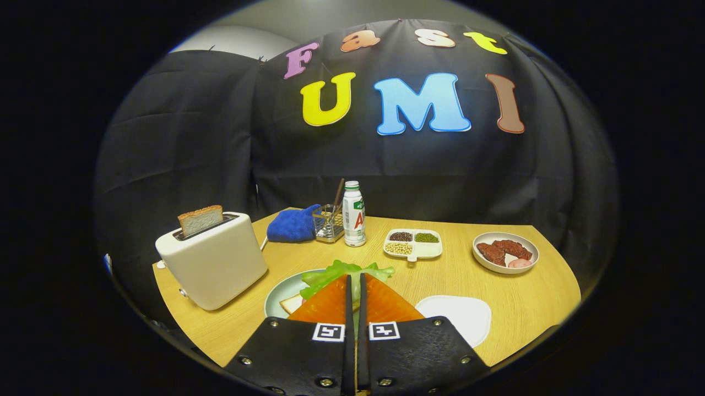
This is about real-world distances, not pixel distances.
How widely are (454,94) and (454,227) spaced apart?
567 mm

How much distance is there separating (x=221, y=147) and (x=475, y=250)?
4.095ft

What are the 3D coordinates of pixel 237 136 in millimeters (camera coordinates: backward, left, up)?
(-818, 731, 452)

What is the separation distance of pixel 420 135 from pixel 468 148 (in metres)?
0.19

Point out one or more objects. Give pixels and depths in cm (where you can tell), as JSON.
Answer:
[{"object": "leafy greens", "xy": [344, 272]}, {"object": "plate", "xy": [281, 294], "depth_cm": 26.4}, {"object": "white tray", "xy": [462, 316], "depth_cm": 18.8}]

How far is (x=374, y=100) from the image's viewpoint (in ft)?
1.99

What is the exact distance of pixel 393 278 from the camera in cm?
34.4

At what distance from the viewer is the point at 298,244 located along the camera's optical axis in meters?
0.52

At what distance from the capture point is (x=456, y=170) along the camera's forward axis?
0.56m

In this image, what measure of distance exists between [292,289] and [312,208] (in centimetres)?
36.5

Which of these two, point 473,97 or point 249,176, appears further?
point 249,176

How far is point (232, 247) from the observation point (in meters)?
0.26

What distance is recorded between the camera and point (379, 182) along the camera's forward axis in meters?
0.69

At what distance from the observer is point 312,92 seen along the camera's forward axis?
0.70 metres

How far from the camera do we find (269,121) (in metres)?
0.83

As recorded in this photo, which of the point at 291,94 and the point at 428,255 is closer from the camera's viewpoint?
the point at 428,255

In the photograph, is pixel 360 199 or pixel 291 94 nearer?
pixel 360 199

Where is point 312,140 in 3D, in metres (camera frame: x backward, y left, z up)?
(-0.765, 0.210, 0.324)
